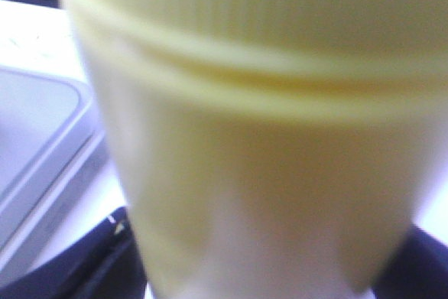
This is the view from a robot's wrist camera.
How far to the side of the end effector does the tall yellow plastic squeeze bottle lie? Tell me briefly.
Around 1.0 centimetres right.
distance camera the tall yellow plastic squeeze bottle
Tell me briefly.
Looks like 10.5 centimetres.
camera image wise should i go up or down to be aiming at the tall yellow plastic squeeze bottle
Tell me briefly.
Needs to go up.
